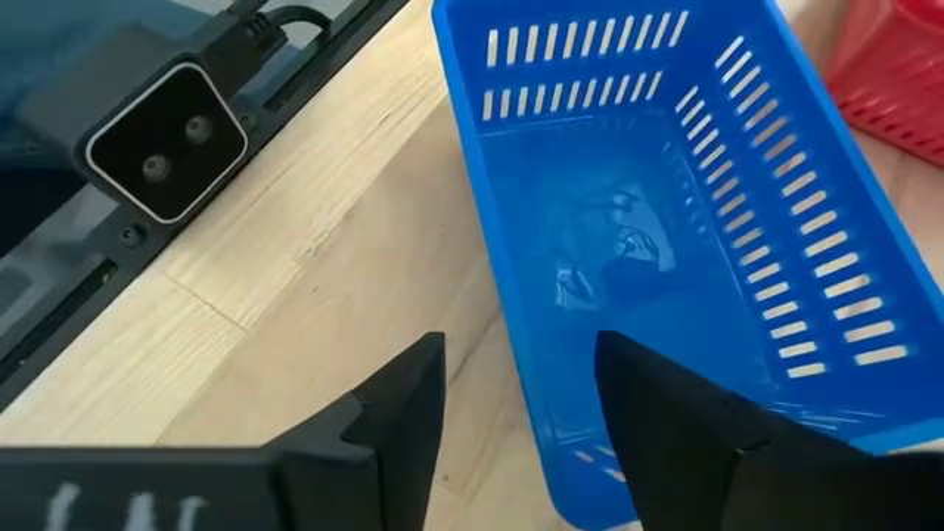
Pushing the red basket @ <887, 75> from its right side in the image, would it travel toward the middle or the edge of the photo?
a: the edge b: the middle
b
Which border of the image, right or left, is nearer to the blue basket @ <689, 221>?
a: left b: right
b
